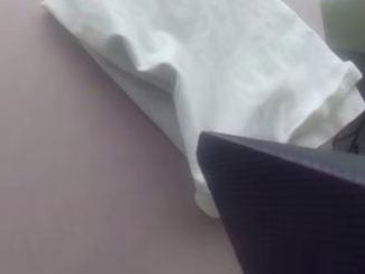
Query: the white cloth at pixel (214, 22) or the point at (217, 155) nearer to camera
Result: The point at (217, 155) is closer to the camera.
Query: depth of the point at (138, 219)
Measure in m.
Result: 0.361 metres from the camera.
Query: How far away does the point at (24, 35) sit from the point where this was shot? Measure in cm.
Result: It's about 35.3 centimetres away.
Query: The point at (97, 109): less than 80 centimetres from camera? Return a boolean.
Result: True
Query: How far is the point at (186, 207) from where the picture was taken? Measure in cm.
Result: 37.4 centimetres or so.
